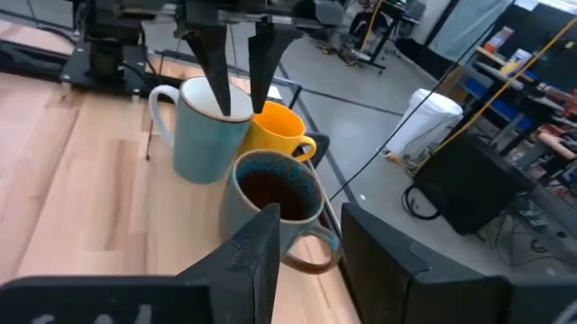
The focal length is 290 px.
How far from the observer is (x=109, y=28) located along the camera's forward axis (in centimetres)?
46.5

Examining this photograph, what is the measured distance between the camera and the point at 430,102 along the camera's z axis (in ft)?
7.552

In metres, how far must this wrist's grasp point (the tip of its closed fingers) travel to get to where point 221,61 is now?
0.173

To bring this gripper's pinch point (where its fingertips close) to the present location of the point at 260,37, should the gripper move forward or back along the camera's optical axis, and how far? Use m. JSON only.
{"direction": "forward", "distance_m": 0.151}

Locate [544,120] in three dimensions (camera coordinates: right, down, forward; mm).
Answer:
(1944, -327, 2177)

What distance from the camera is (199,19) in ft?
0.681

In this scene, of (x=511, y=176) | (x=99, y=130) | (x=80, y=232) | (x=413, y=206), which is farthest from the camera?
(x=413, y=206)

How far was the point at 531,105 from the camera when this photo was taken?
217.2cm

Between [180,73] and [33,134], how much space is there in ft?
1.064

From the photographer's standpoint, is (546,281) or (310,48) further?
(310,48)

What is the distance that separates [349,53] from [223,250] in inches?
173.37

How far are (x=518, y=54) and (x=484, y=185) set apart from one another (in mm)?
1048

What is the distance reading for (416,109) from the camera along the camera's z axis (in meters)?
2.142

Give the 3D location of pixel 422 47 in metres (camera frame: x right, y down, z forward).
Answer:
(2.360, -2.014, 5.018)

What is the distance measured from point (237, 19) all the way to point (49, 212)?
0.311 meters

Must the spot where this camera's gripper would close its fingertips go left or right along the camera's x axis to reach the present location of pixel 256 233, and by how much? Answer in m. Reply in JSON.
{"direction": "left", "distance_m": 0.018}

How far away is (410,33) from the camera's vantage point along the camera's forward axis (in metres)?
5.040

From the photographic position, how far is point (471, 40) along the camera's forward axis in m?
4.612

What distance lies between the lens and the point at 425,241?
1.906 metres

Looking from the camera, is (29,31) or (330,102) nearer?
(29,31)

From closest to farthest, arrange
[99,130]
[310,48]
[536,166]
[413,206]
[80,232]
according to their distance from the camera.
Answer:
[80,232], [99,130], [413,206], [536,166], [310,48]

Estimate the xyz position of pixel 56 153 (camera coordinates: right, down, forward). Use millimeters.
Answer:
(-315, -14, 397)

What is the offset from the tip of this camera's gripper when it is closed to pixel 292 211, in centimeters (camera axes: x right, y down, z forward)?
(-0.3, 3.7, 23.5)

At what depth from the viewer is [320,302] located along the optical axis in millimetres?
351

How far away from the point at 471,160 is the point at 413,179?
1.712ft

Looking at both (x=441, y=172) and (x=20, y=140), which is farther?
(x=441, y=172)

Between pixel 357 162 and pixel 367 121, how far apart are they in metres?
0.809
